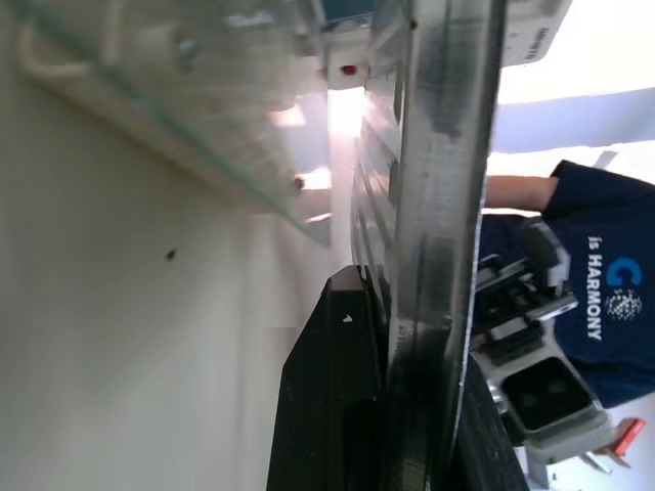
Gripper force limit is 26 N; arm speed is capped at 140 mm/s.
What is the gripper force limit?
The gripper force limit is 26 N.
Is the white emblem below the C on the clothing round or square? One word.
Round
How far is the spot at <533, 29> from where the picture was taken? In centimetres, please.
25.7
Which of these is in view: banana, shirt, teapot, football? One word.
Shirt
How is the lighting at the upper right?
Very bright and overexposed
